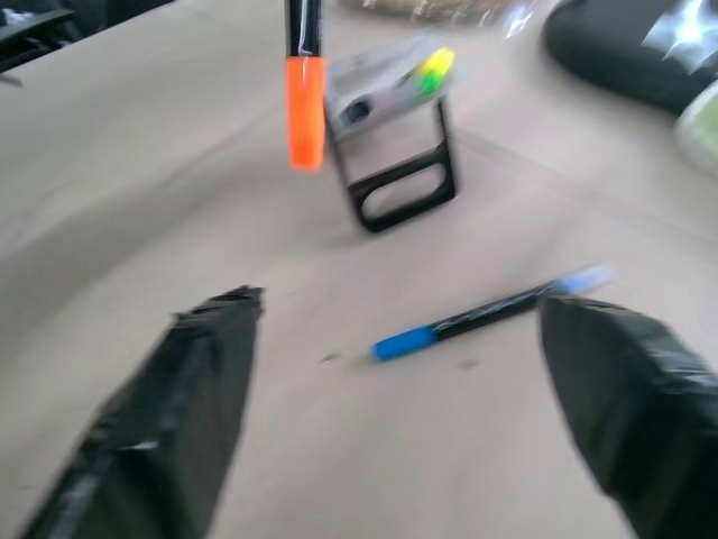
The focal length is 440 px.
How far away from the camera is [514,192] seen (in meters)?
0.305

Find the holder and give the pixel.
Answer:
(393, 134)

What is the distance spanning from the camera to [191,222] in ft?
1.018

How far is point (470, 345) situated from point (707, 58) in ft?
1.023

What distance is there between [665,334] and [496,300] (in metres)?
0.184

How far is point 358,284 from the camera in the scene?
0.266 metres

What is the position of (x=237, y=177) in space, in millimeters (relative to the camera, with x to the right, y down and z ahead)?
(-88, -69, 335)

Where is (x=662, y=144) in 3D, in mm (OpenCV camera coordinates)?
(232, -94, 327)

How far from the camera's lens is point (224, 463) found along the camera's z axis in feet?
0.246

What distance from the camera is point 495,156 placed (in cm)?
32.9

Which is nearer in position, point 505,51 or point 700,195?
point 700,195

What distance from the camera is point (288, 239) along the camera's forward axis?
0.292 m

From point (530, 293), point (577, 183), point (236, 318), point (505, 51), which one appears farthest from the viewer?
point (505, 51)

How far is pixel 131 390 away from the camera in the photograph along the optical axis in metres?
0.062

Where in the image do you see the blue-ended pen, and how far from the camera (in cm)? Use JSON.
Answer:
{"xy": [484, 313], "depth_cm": 24.2}

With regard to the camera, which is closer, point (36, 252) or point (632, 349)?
point (632, 349)

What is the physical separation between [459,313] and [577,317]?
16.5cm

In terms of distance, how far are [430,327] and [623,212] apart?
0.160 m

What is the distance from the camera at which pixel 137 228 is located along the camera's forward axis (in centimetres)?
31.3
